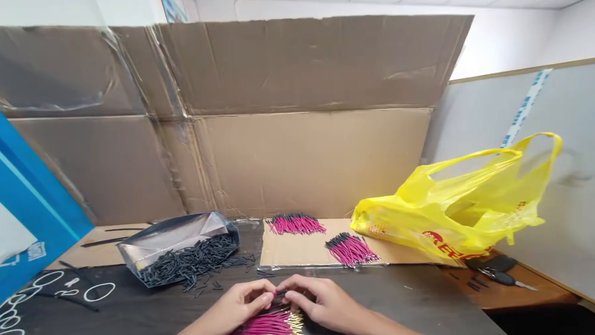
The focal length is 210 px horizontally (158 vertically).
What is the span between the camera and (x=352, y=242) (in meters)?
0.45

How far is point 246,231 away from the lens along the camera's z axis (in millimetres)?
577

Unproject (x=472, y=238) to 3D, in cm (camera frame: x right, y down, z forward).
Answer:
(26.6, 14.2, 30.9)

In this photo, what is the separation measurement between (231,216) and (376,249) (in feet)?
1.39

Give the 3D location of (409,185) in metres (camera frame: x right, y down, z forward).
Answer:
(0.239, 0.051, 0.452)

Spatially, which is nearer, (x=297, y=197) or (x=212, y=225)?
(x=212, y=225)

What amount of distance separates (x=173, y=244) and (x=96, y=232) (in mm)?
305

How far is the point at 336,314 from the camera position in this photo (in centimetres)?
26.3

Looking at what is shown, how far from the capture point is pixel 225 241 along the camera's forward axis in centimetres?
48.2

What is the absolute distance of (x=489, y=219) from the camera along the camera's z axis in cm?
38.1

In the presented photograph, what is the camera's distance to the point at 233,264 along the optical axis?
0.43m

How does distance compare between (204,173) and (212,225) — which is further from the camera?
(204,173)

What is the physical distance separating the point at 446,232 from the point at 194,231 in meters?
0.53

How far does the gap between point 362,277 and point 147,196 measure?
0.61m

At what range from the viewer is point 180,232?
1.533 feet

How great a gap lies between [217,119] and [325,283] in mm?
517

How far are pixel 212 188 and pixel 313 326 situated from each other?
1.573ft

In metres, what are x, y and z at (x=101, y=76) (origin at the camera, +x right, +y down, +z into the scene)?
(-0.390, -0.238, 0.438)

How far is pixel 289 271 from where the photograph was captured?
1.335 feet

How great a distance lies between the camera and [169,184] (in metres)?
0.56

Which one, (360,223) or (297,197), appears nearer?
(360,223)
